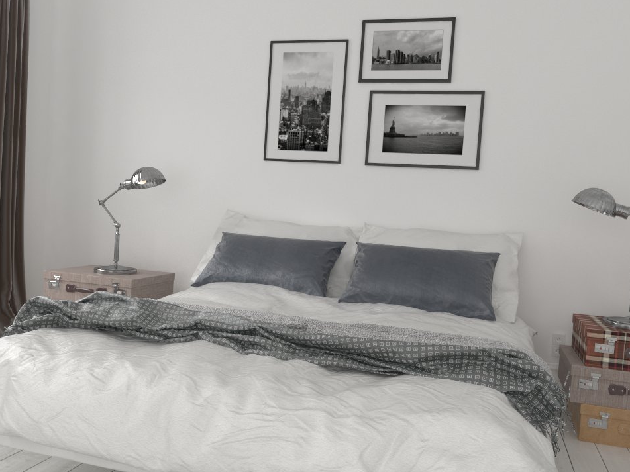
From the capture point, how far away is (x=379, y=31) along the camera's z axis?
3.81 metres

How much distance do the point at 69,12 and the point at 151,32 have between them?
730 millimetres

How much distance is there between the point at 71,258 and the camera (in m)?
4.52

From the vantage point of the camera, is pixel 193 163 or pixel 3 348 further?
pixel 193 163

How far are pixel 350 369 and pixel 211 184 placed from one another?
246 cm

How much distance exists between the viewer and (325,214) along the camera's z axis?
3.94m

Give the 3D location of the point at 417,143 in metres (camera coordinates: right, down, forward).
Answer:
(0.65, -0.59, 3.75)

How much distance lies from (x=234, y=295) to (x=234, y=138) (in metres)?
1.41

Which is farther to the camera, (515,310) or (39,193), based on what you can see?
(39,193)

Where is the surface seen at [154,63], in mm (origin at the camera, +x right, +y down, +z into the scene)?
(-1170, -1251, 4283)

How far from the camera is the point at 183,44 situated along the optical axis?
13.8 feet

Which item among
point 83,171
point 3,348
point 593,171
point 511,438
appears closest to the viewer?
point 511,438

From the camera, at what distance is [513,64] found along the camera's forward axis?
3.59m

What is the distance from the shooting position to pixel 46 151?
4.54 meters

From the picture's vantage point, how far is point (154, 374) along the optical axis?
5.92 ft

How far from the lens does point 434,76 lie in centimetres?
371

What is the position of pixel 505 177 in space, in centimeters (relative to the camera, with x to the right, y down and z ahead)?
(117, -36, 361)

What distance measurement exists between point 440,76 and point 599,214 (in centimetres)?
127

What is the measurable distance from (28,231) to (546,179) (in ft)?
12.1

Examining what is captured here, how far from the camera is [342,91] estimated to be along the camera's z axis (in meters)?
3.88

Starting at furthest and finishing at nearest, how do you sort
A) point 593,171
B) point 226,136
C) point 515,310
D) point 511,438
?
1. point 226,136
2. point 593,171
3. point 515,310
4. point 511,438

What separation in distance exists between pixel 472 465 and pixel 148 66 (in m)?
3.73

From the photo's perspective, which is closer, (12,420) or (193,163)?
(12,420)
